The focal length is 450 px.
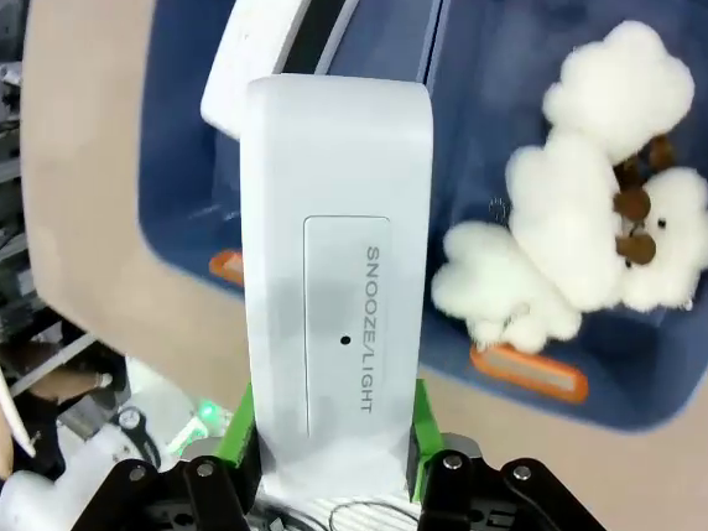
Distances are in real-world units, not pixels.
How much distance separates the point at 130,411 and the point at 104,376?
1731mm

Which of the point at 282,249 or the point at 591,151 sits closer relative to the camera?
the point at 282,249

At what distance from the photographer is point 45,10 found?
42.8 cm

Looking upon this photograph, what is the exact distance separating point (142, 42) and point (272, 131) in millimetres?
404

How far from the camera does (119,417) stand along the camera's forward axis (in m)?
0.669

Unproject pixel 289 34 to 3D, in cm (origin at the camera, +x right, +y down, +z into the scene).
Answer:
(-3.9, -13.8, 24.1)

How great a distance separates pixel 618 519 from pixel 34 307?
195.8 centimetres

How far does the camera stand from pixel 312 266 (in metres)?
0.101

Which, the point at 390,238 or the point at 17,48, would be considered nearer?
the point at 390,238

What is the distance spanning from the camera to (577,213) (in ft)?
0.701

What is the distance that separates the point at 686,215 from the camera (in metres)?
0.203

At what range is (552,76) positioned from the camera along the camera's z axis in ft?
0.831

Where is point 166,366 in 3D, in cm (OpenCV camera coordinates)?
(-23.9, 12.6, 52.4)

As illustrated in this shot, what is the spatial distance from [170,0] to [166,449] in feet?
2.274

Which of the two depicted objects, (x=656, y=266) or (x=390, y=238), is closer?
(x=390, y=238)

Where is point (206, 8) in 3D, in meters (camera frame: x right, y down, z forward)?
(-0.117, -0.202, 0.298)

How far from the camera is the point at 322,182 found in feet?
0.316

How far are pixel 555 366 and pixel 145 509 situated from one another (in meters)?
0.254

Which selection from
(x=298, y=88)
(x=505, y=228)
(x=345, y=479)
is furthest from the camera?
(x=505, y=228)

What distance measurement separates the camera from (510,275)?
25.9 centimetres

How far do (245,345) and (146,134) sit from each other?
0.241m

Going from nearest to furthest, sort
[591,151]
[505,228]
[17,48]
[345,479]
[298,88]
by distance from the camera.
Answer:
1. [298,88]
2. [345,479]
3. [591,151]
4. [505,228]
5. [17,48]

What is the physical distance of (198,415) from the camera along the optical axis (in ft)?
2.485
